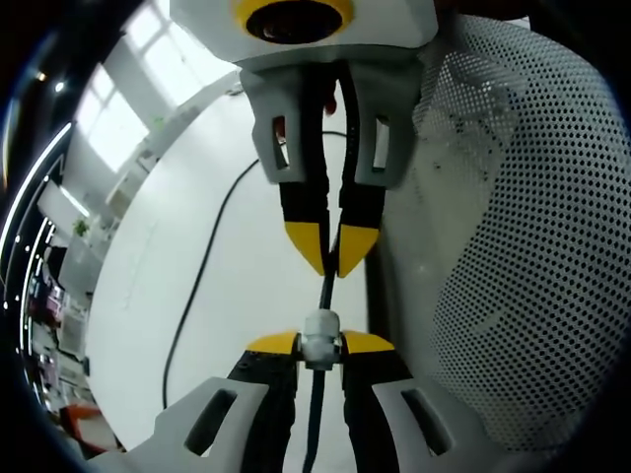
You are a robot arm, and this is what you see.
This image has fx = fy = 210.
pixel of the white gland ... (320, 338)
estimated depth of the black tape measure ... No black tape measure in view
